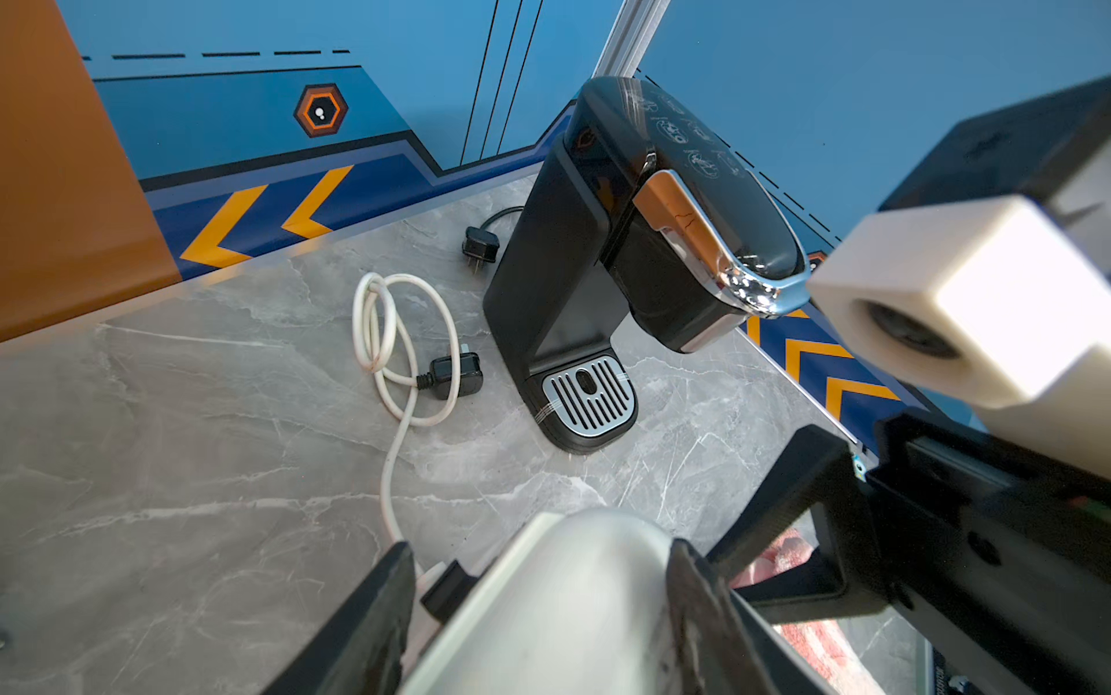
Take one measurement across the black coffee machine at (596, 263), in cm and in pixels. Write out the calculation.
Actual span ≈ 25.8 cm
Opposite edges: (494, 337), (739, 162)
Apparent span = √((739 - 494)² + (337 - 162)²) = 301 px
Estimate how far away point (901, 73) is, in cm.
44.2
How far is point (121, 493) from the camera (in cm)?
24.1
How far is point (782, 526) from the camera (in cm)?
14.2
